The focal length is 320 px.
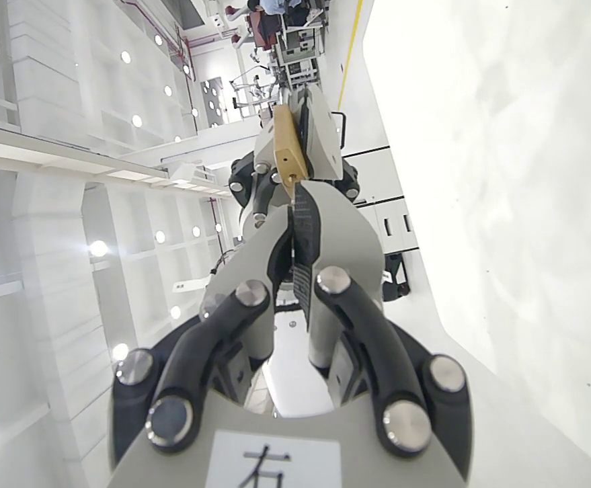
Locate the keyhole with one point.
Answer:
(287, 176)

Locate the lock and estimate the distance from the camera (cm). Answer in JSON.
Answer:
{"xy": [284, 148], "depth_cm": 14.2}

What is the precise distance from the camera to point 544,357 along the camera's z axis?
0.338 meters

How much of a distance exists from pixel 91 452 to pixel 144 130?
398.3cm

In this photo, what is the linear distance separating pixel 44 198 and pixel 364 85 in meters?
3.385

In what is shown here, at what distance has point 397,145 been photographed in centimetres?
59.8

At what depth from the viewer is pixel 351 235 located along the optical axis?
3.99 inches

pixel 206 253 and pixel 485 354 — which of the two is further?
pixel 206 253

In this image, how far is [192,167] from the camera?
460.0 cm

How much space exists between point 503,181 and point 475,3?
0.540 ft

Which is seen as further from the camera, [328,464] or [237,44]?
[237,44]

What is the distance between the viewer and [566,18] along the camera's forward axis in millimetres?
180

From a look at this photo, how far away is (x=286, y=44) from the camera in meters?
4.617

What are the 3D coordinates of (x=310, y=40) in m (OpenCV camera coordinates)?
(0.285, -3.227, 4.702)

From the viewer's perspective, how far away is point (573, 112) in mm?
203

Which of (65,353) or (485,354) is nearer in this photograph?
(485,354)

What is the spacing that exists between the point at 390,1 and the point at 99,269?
3842mm

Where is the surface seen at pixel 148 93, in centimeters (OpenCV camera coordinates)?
(-236.2, -244.0, 473.5)

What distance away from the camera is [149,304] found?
13.724 feet
